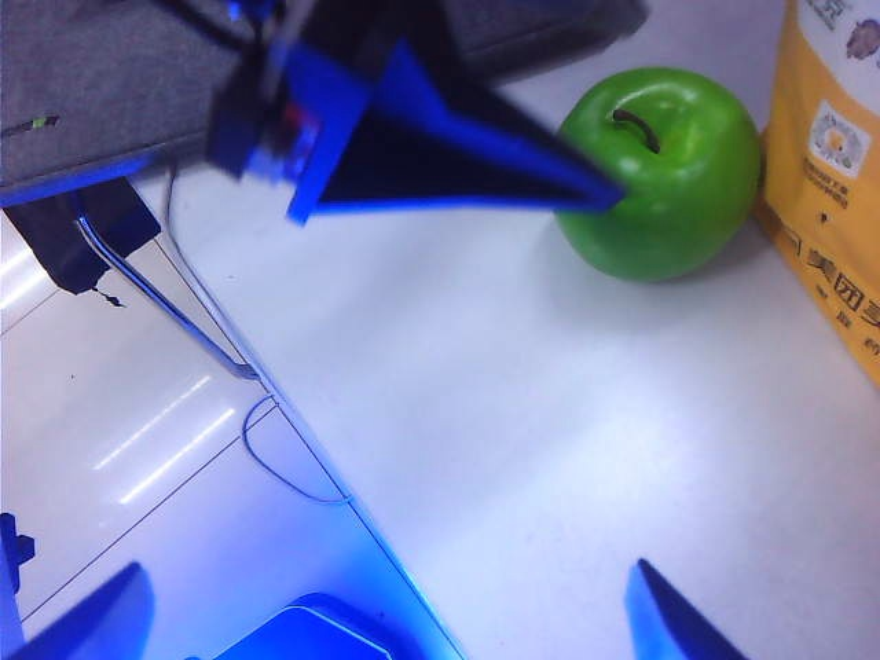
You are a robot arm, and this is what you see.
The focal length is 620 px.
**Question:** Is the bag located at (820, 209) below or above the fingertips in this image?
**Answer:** Above

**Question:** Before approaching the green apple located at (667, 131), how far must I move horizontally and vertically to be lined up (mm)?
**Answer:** Right: 86 mm, then up: 22 mm

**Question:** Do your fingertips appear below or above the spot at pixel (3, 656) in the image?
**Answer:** Above

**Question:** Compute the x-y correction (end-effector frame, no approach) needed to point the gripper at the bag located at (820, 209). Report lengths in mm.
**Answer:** Right: 130 mm, then up: 6 mm

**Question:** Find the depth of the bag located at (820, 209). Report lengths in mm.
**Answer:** Around 210 mm

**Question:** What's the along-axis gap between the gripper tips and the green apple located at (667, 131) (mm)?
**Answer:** Around 175 mm

